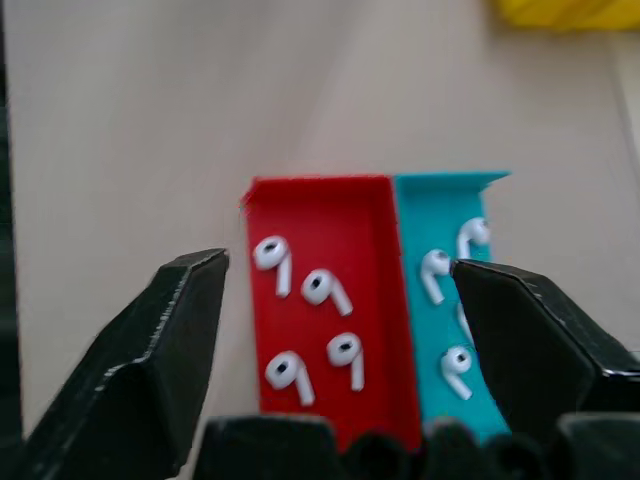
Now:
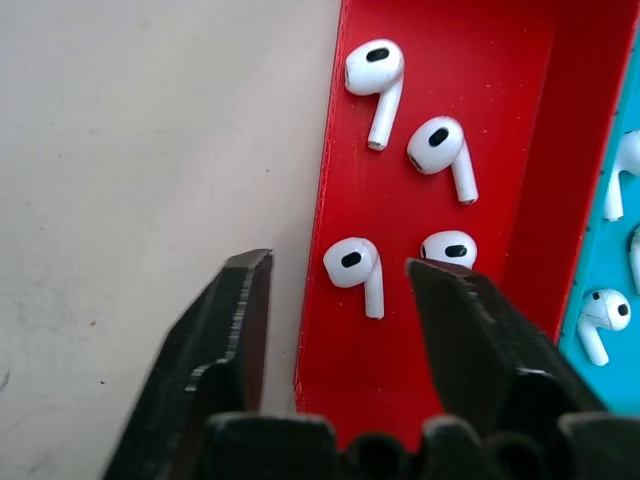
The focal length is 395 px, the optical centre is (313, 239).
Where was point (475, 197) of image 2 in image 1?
[351, 310]
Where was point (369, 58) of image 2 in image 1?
[266, 249]
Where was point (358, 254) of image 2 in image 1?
[287, 362]
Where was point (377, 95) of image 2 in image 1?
[276, 267]
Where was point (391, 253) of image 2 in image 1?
[308, 357]
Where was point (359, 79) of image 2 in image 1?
[262, 262]
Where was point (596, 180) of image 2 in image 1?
[404, 288]
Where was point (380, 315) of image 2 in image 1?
[311, 401]
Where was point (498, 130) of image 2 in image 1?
[354, 267]
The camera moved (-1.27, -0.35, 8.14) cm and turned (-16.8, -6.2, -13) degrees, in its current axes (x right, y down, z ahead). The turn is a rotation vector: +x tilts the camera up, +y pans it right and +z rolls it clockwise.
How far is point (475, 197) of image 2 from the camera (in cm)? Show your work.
Match in image 1: (351, 310)
Lens distortion: small
Without the rotation = (351, 310) rotated by (16.8, 6.2, 13) degrees = (390, 206)
Shift in x = 390 - 475 = -85 px
Pixels from centre = 390 - 313 = 77 px
Depth = (focal length * move right - pixels from centre * move ahead) / shift = (395 * (-1.27) - 77 * 8.14) / (-85) = (-501.65 - 626.78) / (-85) = -1128.43 / (-85) = 13.3 cm
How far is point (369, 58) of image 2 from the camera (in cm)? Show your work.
Match in image 1: (266, 249)
Lens distortion: small
Without the rotation = (266, 249) rotated by (16.8, 6.2, 13) degrees = (320, 125)
Shift in y = 125 - 58 = 67 px
Pixels from centre = 125 - 239 = -114 px
Depth = (focal length * move down - pixels from centre * move ahead) / shift = (395 * (-0.35) - (-114) * 8.14) / 67 = (-138.25 - (-927.96)) / 67 = 789.71 / 67 = 11.8 cm
